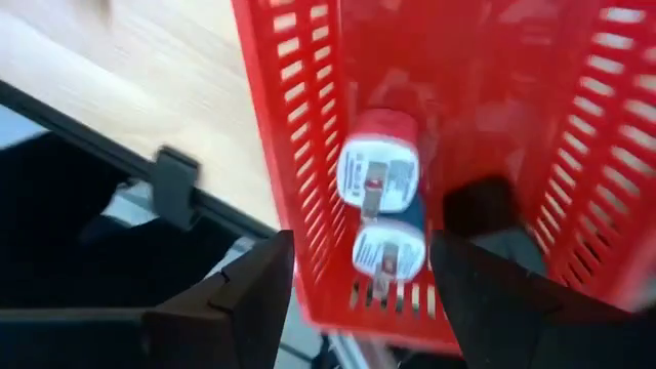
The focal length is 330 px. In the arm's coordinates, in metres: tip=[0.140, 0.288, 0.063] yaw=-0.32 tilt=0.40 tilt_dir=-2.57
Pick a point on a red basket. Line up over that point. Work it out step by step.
Red basket: at (520, 76)
Going straight down, the gripper lands at: (374, 194)
Offset right in the picture ≈ 0.046 m
Offset up in the picture ≈ 0.038 m
Picture right, in the arm's axes = (cos(yaw), sin(yaw)) = (cos(-0.32), sin(-0.32)) = (0.949, -0.315)
Picture up, in the arm's axes = (-sin(yaw), cos(yaw)) = (0.315, 0.949)
Move = offset right · picture right + offset up · picture up = 0.046 · (0.949, -0.315) + 0.038 · (0.315, 0.949) = (0.056, 0.022) m
Target = tip + move = (0.140, 0.288) + (0.056, 0.022) = (0.196, 0.310) m
Distance to move = √(0.056² + 0.022²) = 0.060 m
Lined up to begin with (within 0.02 m)? 0.060 ≥ 0.02, so no
